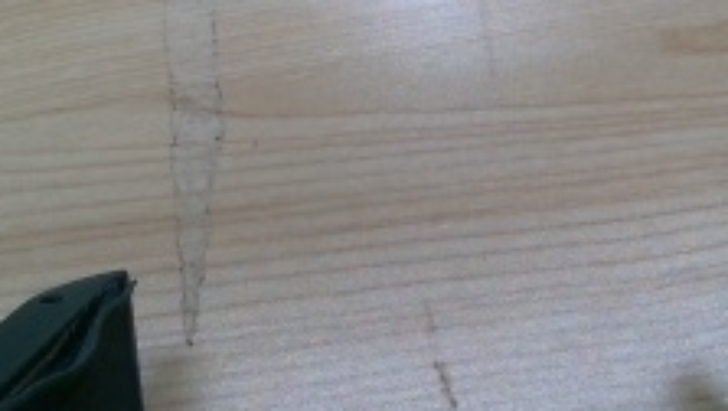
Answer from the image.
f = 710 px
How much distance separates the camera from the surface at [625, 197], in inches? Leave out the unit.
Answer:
4.6
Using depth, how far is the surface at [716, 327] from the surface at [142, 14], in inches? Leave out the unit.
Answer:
4.7
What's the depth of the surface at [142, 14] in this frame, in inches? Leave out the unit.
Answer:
5.7
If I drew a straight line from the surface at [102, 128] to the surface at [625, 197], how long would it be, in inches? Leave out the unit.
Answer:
3.6
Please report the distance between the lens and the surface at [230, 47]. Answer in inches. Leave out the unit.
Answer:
5.4
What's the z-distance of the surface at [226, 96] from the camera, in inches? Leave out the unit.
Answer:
5.2
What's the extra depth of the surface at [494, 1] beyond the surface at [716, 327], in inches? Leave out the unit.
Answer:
1.5
